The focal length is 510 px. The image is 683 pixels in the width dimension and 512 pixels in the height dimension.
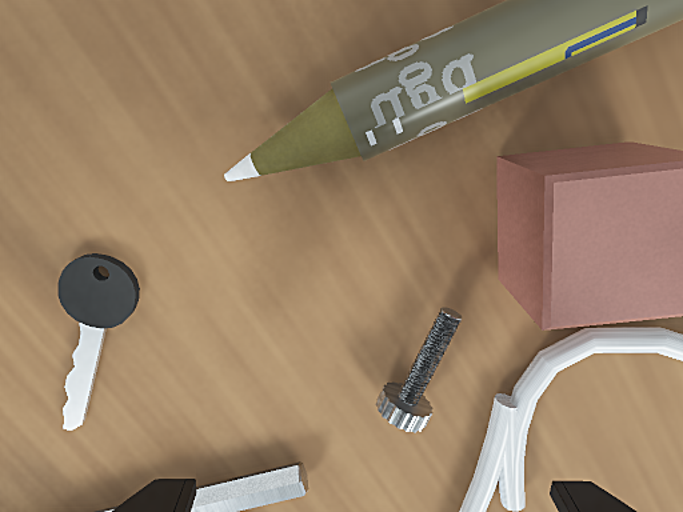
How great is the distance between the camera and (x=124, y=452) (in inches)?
5.77

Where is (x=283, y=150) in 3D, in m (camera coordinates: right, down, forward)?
(-0.012, -0.022, 0.107)

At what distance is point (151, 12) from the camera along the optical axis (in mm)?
111

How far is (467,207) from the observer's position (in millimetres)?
125

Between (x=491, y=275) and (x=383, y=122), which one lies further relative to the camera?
(x=491, y=275)

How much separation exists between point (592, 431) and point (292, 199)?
0.109 meters

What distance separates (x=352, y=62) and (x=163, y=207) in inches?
2.25

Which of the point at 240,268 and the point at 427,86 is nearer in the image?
the point at 427,86

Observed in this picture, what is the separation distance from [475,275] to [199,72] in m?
0.083

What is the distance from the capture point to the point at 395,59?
0.101m

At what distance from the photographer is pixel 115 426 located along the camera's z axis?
5.66 inches

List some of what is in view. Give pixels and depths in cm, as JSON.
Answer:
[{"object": "bolt", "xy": [408, 398], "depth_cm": 13.1}, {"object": "block", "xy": [592, 234], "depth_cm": 9.5}, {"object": "marker", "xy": [454, 78], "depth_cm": 9.9}, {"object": "key", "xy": [94, 318], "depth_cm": 13.0}]

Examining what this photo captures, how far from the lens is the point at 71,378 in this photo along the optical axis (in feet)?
0.446

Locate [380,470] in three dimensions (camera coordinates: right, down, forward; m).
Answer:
(0.012, 0.063, 0.150)

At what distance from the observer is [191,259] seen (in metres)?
0.129

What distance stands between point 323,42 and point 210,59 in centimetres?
2.6

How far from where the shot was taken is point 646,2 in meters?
0.095

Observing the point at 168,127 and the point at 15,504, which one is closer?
the point at 168,127
